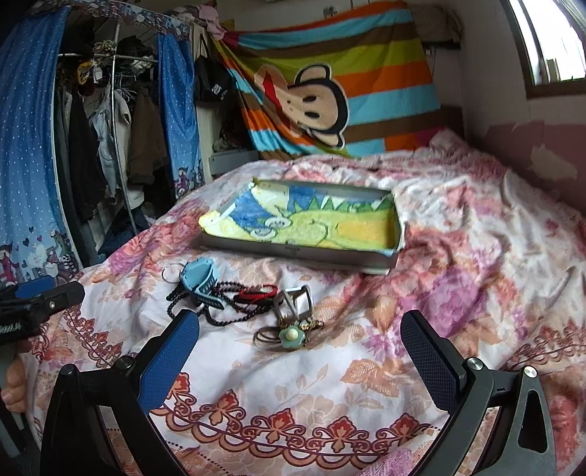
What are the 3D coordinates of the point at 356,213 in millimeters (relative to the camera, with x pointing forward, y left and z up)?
(495, -135, 53)

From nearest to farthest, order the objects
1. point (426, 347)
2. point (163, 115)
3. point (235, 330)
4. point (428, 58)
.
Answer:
point (426, 347)
point (235, 330)
point (163, 115)
point (428, 58)

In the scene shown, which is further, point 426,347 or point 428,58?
point 428,58

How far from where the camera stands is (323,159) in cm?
134.9

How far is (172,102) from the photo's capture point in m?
1.047

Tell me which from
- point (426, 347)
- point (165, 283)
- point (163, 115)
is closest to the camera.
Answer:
point (426, 347)

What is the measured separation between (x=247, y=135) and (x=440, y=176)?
117.7 centimetres

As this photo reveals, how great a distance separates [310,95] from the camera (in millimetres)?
1513

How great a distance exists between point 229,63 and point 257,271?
163.6 cm

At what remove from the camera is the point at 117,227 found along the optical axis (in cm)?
109.5

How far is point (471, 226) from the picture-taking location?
37.1 cm

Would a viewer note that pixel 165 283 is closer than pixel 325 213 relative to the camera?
Yes

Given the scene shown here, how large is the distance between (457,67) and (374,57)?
0.752m

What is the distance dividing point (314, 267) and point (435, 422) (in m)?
0.288

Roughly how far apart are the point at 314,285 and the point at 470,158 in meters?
1.344

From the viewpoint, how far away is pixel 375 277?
32.9cm

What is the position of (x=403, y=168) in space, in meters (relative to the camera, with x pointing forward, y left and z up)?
(1.191, -0.610, 0.388)

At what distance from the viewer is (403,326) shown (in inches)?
3.97

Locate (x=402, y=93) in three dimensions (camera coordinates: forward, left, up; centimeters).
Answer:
(138.1, -79.5, 106.1)

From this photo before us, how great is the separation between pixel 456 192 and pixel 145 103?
143.7 centimetres

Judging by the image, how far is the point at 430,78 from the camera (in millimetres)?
1255

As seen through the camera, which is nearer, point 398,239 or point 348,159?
point 398,239

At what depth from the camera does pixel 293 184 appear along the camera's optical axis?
1.917 feet
